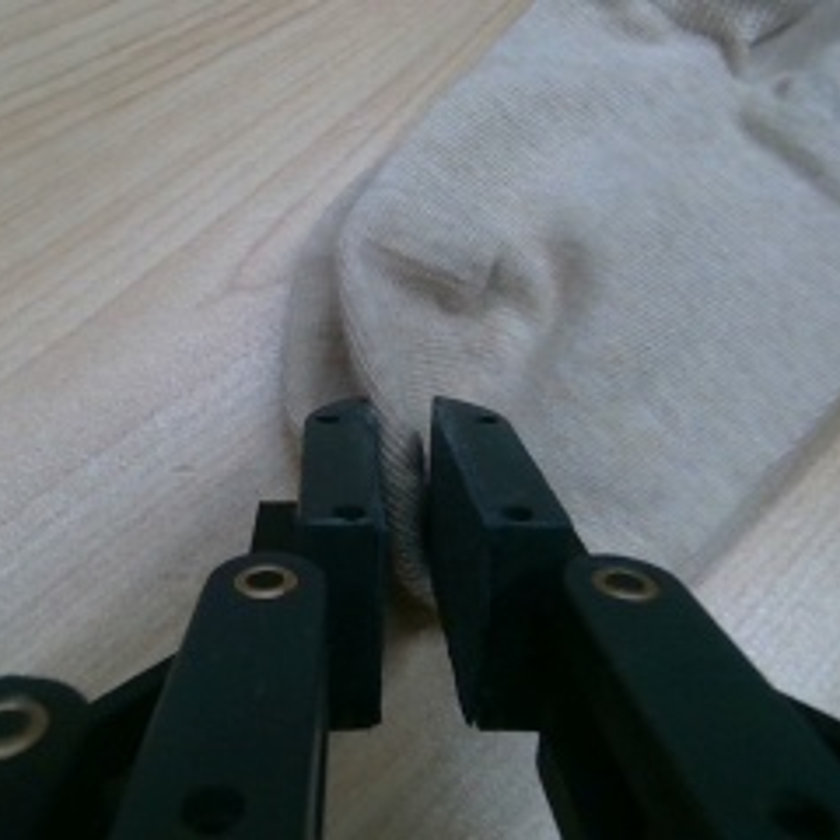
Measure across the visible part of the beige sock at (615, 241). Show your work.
True size ≈ 8.4 cm
Endpoints: (452, 91), (814, 425)
Apparent size = √((814 − 452)² + (425 − 91)²) = 493 px
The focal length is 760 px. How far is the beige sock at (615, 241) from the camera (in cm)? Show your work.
Depth = focal length × true size ÷ apparent size = 760 × 8.4 ÷ 493 = 12.9 cm
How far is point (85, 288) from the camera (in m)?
0.13
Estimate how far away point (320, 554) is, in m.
0.07
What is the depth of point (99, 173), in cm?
13.9
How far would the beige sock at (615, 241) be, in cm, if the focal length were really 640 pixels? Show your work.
Depth = focal length × true size ÷ apparent size = 640 × 8.4 ÷ 493 = 10.9 cm
